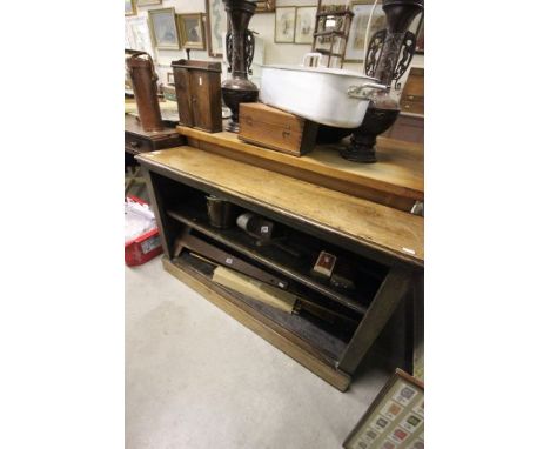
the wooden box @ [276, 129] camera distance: 102 centimetres
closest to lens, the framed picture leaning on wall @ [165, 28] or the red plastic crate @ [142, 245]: The red plastic crate
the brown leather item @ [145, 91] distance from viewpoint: 118 centimetres
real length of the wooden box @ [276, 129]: 29 centimetres
